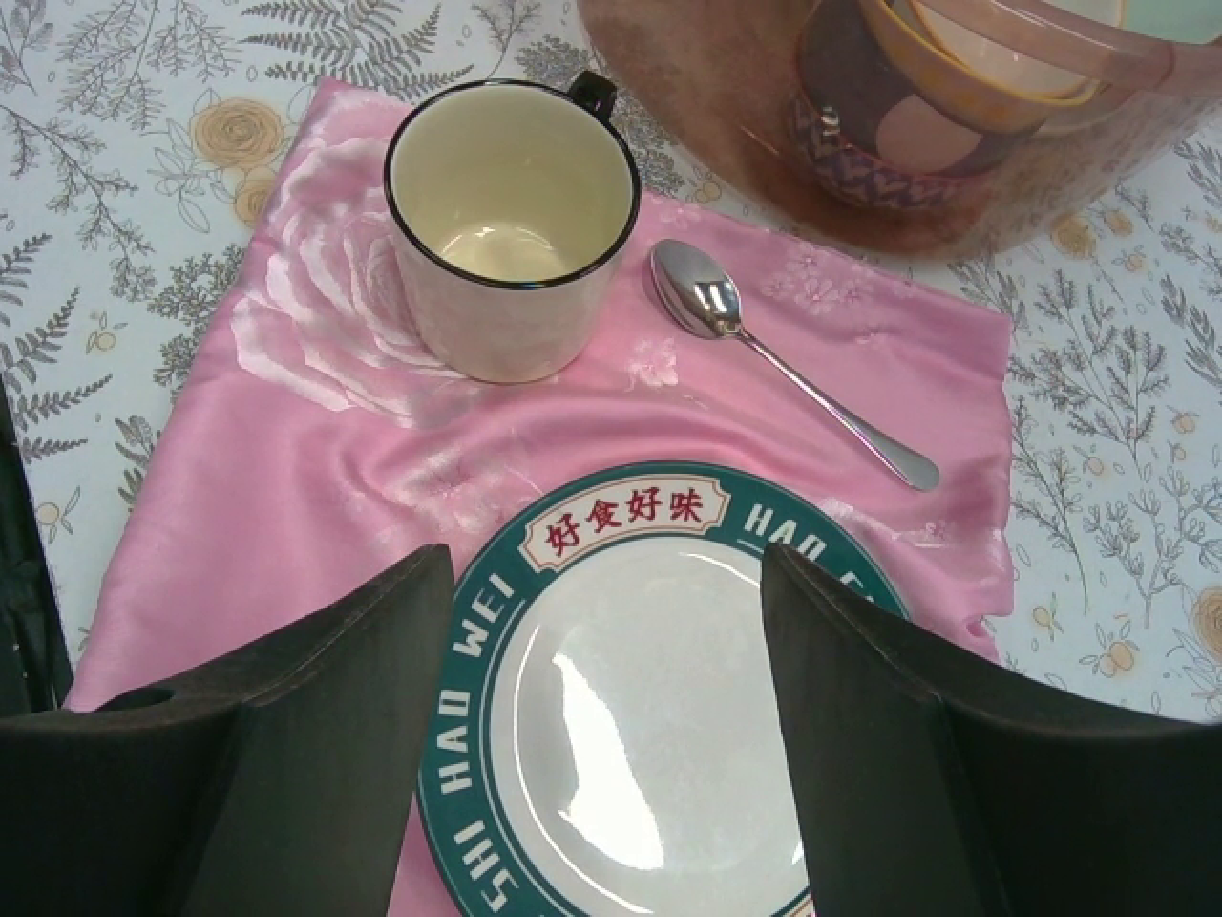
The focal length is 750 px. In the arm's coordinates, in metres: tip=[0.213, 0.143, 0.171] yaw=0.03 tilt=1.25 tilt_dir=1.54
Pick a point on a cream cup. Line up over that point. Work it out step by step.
Cream cup: at (510, 176)
Spot straight below the gripper: (531, 654)
Error right in the picture ≈ -0.021 m
Error up in the picture ≈ 0.187 m
Picture right, in the arm's axes = (cos(yaw), sin(yaw)) = (cos(0.03), sin(0.03)) = (1.000, 0.030)
Picture up, in the arm's axes = (-sin(yaw), cos(yaw)) = (-0.030, 1.000)
Move = error right × picture right + error up × picture up = -0.021 × (1.000, 0.030) + 0.187 × (-0.030, 1.000) = (-0.027, 0.186) m
Target = tip + move = (0.213, 0.143) + (-0.027, 0.186) = (0.186, 0.329) m
Length of the move = √((-0.027)² + 0.186²) = 0.188 m
Lined up before the move (within 0.02 m)? 0.188 ≥ 0.02, so no
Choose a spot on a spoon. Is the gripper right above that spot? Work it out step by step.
Spoon: at (697, 291)
Spot straight below the gripper: (531, 654)
Error right in the picture ≈ 0.067 m
Error up in the picture ≈ 0.162 m
Picture right, in the arm's axes = (cos(yaw), sin(yaw)) = (cos(0.03), sin(0.03)) = (1.000, 0.030)
Picture up, in the arm's axes = (-sin(yaw), cos(yaw)) = (-0.030, 1.000)
Move = error right × picture right + error up × picture up = 0.067 × (1.000, 0.030) + 0.162 × (-0.030, 1.000) = (0.062, 0.164) m
Target = tip + move = (0.213, 0.143) + (0.062, 0.164) = (0.275, 0.307) m
Length of the move = √(0.062² + 0.164²) = 0.175 m
Lined up (within 0.02 m)? 0.175 ≥ 0.02, so no
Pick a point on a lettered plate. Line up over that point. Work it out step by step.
Lettered plate: at (604, 774)
Spot straight below the gripper: (531, 654)
Error right in the picture ≈ 0.029 m
Error up in the picture ≈ -0.043 m
Picture right, in the arm's axes = (cos(yaw), sin(yaw)) = (cos(0.03), sin(0.03)) = (1.000, 0.030)
Picture up, in the arm's axes = (-sin(yaw), cos(yaw)) = (-0.030, 1.000)
Move = error right × picture right + error up × picture up = 0.029 × (1.000, 0.030) + (-0.043) × (-0.030, 1.000) = (0.030, -0.042) m
Target = tip + move = (0.213, 0.143) + (0.030, -0.042) = (0.243, 0.101) m
Length of the move = √(0.030² + (-0.042)²) = 0.052 m
Lined up before the move (within 0.02 m)? 0.052 ≥ 0.02, so no
